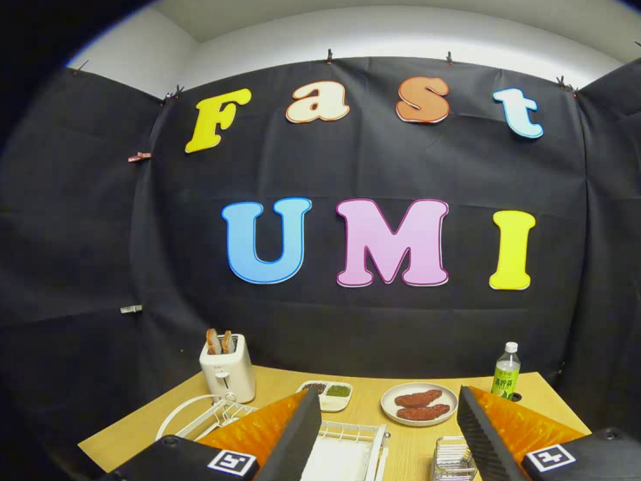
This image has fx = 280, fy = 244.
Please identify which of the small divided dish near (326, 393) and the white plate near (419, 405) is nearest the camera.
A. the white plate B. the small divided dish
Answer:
A
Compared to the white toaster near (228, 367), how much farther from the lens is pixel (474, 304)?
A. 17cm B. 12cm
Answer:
A
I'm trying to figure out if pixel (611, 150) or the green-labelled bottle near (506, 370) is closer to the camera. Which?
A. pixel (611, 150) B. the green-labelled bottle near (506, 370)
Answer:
B
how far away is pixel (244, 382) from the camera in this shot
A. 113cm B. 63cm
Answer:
B
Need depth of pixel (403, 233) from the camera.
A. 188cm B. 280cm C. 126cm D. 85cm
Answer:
D
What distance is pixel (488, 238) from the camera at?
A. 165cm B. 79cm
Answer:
B
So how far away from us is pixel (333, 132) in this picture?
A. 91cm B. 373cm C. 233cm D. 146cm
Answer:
A
